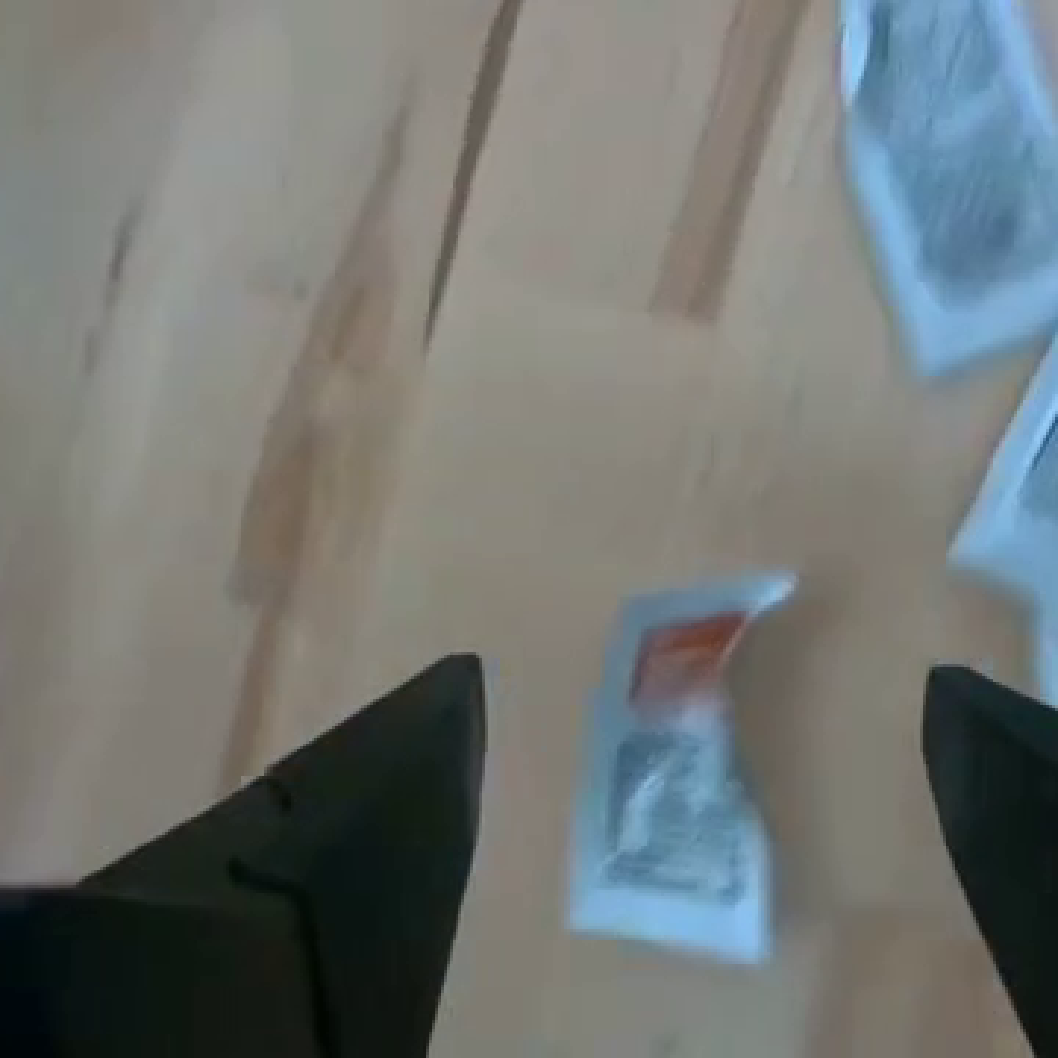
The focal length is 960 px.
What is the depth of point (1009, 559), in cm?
14.3
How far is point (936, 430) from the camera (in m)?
0.145
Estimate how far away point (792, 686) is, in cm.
15.0
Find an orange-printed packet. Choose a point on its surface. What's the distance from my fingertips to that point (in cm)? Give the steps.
Where the fingertips would meet: pixel (713, 705), depth ≈ 11.0 cm
Orange-printed packet: pixel (671, 865), depth ≈ 15.3 cm
Forward = object depth - fingertip depth = 15.3 - 11.0 = 4.3 cm
Right of the fingertips ≈ -0.3 cm
Down from the fingertips ≈ 3.3 cm
Straight-line distance = sqrt(forward^2 + right^2 + down^2) = sqrt(4.3^2 + (-0.3)^2 + 3.3^2) = 5.4 cm
